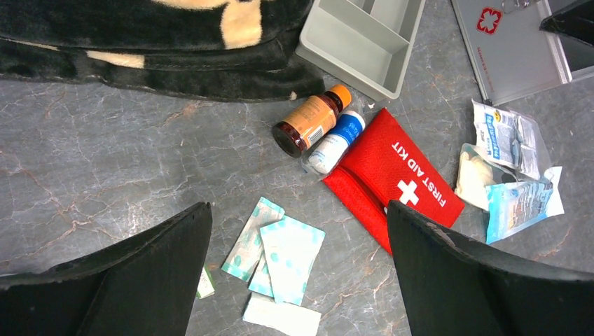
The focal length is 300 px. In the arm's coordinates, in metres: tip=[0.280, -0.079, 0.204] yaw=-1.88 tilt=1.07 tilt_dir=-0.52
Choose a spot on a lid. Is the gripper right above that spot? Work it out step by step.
Lid: pixel (339, 89)
Going straight down, the gripper lands at: (236, 211)
Offset right in the image ≈ 0.110 m
Offset up in the image ≈ 0.140 m
Image right, in the arm's axes = (cos(yaw), sin(yaw)) = (cos(-1.88), sin(-1.88)) = (-0.304, -0.953)
Image up, in the arm's axes = (-sin(yaw), cos(yaw)) = (0.953, -0.304)
Move = offset right * image right + offset up * image up = 0.110 * (-0.304, -0.953) + 0.140 * (0.953, -0.304) = (0.100, -0.147) m
Target = tip + move = (0.280, -0.079) + (0.100, -0.147) = (0.380, -0.226) m
Length of the move = sqrt(0.100^2 + (-0.147)^2) = 0.178 m
Lined up (within 0.02 m)? 0.178 >= 0.02, so no
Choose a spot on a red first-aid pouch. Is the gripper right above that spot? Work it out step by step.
Red first-aid pouch: pixel (384, 171)
Going straight down, the gripper lands at: (236, 211)
Offset right in the image ≈ 0.178 m
Offset up in the image ≈ 0.047 m
Image right, in the arm's axes = (cos(yaw), sin(yaw)) = (cos(-1.88), sin(-1.88)) = (-0.304, -0.953)
Image up, in the arm's axes = (-sin(yaw), cos(yaw)) = (0.953, -0.304)
Move = offset right * image right + offset up * image up = 0.178 * (-0.304, -0.953) + 0.047 * (0.953, -0.304) = (-0.009, -0.184) m
Target = tip + move = (0.280, -0.079) + (-0.009, -0.184) = (0.271, -0.263) m
Length of the move = sqrt((-0.009)^2 + (-0.184)^2) = 0.184 m
Lined up (within 0.02 m)? 0.184 >= 0.02, so no
